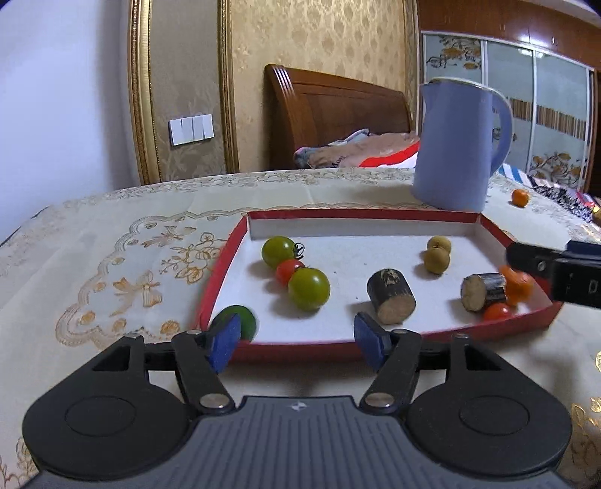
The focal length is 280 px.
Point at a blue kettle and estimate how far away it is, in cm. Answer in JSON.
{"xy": [455, 163], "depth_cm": 40.7}
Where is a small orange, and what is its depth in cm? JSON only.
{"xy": [520, 197], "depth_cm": 46.6}
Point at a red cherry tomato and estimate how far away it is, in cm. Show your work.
Pixel: (284, 270)
Edge pixels: (278, 280), (297, 259)
Apparent size = sqrt((297 - 278)^2 + (280 - 259)^2) = 28 px
True size ≈ 2.6 cm
Depth = focal length * true size / apparent size = 280 * 2.6 / 28 = 26.0 cm
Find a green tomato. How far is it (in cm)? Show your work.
Pixel: (310, 284)
Edge pixels: (294, 273), (324, 303)
Apparent size = sqrt((324 - 294)^2 + (303 - 273)^2) = 42 px
True size ≈ 3.5 cm
Depth = focal length * true size / apparent size = 280 * 3.5 / 42 = 23.3 cm
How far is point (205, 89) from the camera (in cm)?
85.5
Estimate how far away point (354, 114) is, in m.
1.56
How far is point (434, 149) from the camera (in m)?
0.42
